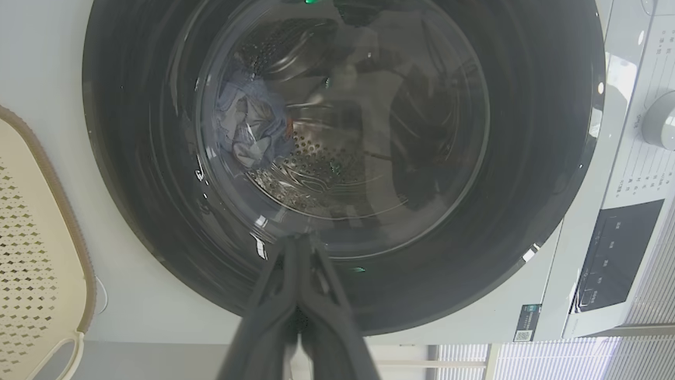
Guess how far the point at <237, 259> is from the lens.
About 429 mm.
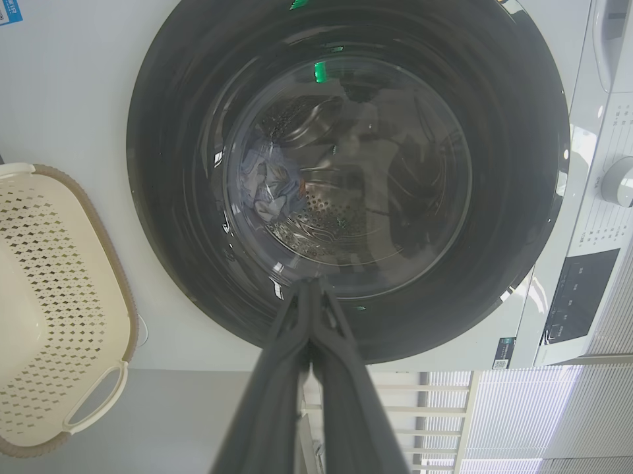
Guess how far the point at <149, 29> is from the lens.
About 337 mm.
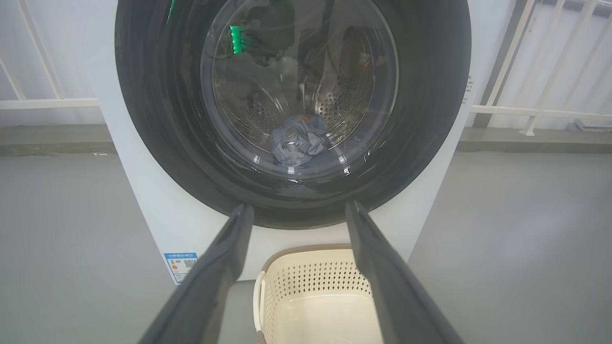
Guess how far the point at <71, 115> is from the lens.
About 1054 mm.
